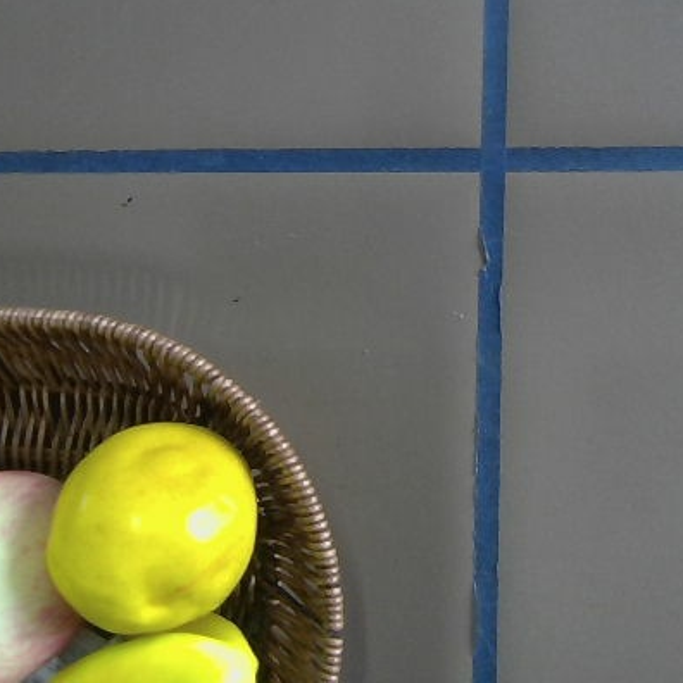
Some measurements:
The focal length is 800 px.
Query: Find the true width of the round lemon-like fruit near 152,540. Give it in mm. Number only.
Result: 68
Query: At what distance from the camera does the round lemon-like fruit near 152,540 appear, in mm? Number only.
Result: 269
